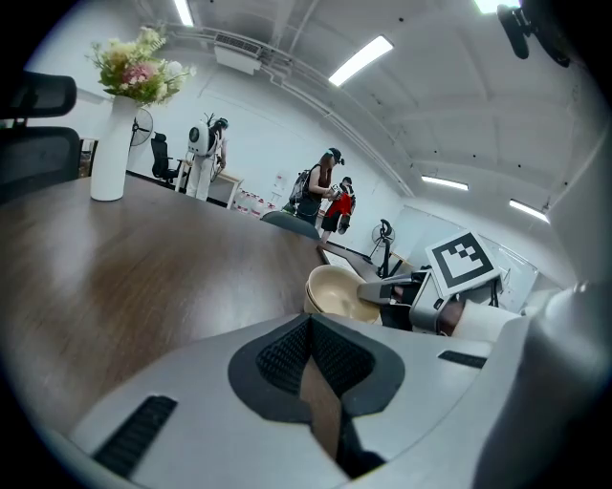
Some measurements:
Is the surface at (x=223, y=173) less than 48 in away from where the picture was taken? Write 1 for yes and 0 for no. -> 0
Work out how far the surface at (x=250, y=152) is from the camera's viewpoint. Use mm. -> 2456 mm.
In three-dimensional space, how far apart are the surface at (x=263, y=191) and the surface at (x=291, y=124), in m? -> 1.526 m.
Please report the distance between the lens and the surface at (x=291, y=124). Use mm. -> 2473 mm.
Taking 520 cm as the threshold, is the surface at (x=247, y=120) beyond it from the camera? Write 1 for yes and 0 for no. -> 0
